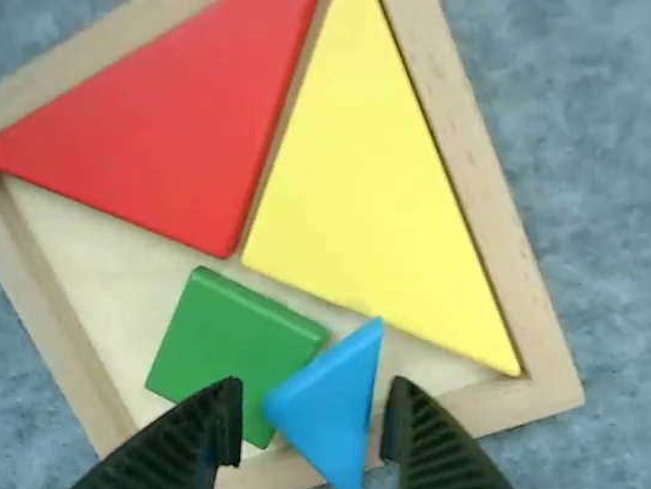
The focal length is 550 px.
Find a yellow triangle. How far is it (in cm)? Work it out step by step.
Location: (377, 206)
Endpoints: (241, 258), (448, 178)
Size in the image = sqrt((448 - 241)^2 + (258 - 178)^2) = 222 px
Physical size ≈ 4.8 cm
Depth = focal length * physical size / size in the image = 550 * 4.8 / 222 = 11.9 cm
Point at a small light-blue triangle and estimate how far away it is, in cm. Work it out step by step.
Location: (338, 382)
Endpoints: (266, 395), (369, 410)
Size in the image = sqrt((369 - 266)^2 + (410 - 395)^2) = 104 px
Physical size ≈ 2.3 cm
Depth = focal length * physical size / size in the image = 550 * 2.3 / 104 = 12.2 cm
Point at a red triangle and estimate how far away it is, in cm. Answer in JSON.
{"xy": [160, 135], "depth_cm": 12.1}
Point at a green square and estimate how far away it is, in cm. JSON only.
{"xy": [224, 352], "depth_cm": 13.2}
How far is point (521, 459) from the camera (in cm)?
13.6
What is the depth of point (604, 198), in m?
0.117
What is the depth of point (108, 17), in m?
0.118
